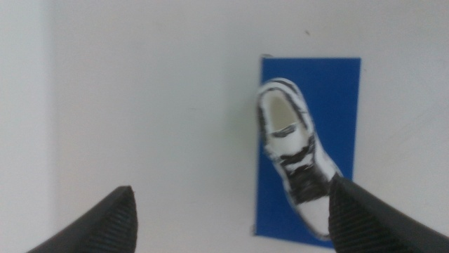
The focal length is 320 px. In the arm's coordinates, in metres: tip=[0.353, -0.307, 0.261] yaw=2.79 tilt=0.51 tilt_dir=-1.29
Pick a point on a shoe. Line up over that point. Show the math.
Shoe: pixel (295, 150)
Where the gripper would land: (292, 165)
Gap right in the image ≈ 0.003 m
Gap up in the image ≈ 0.013 m
Image right, in the arm's axes = (cos(yaw), sin(yaw)) = (cos(2.79), sin(2.79)) = (-0.939, 0.344)
Image up, in the arm's axes = (-sin(yaw), cos(yaw)) = (-0.344, -0.939)
Move = gap right × image right + gap up × image up = 0.003 × (-0.939, 0.344) + 0.013 × (-0.344, -0.939) = (-0.007, -0.011) m
New position = tip + move = (0.353, -0.307) + (-0.007, -0.011) = (0.346, -0.318) m
Distance to move = √((-0.007)² + (-0.011)²) = 0.013 m
Lined up before the move (within 0.02 m)? 0.013 < 0.02, so yes
